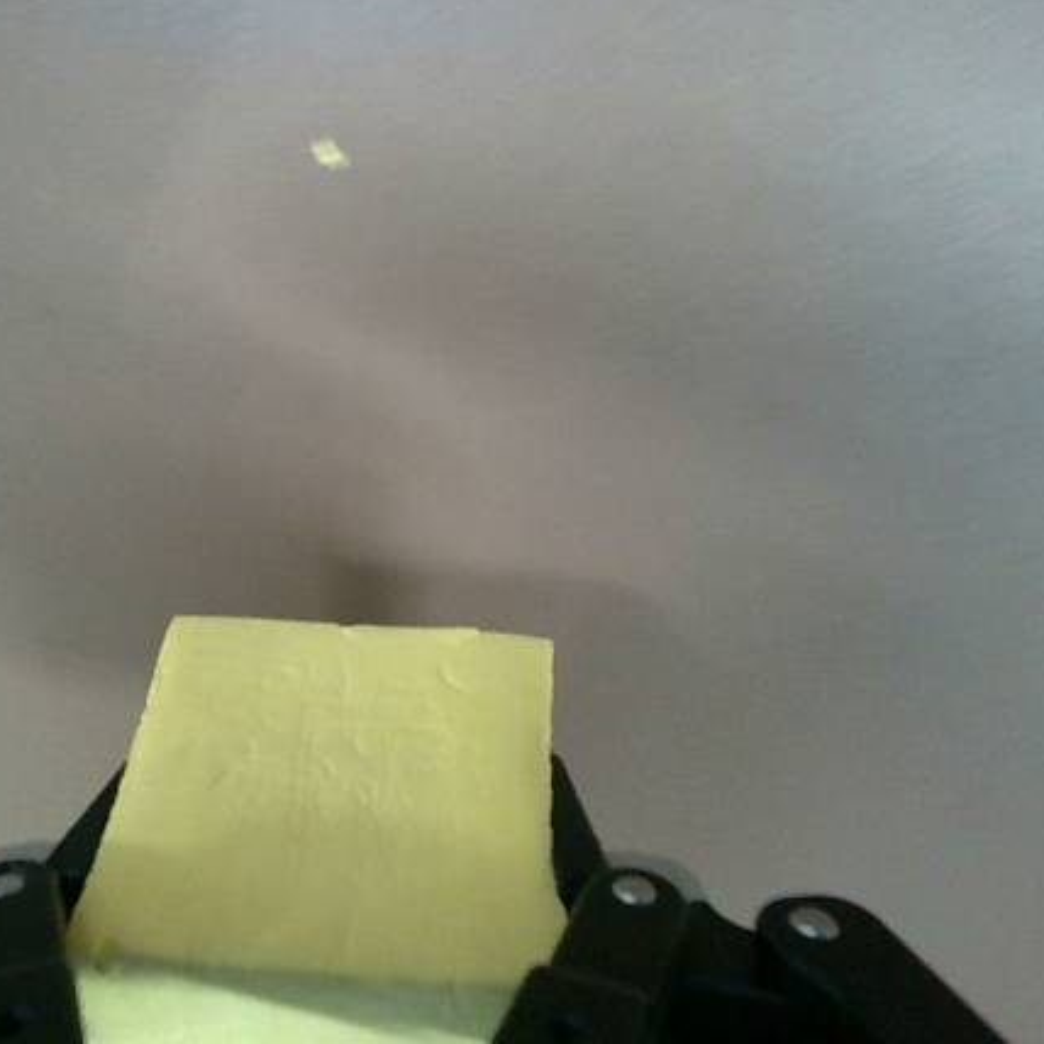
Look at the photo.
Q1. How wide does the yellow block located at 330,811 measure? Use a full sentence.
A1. The breadth of the yellow block located at 330,811 is about 5.8 centimetres.

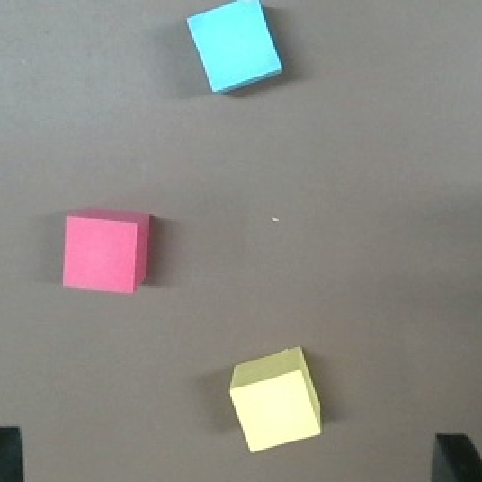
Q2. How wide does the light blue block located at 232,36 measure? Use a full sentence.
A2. The breadth of the light blue block located at 232,36 is about 5.7 centimetres.

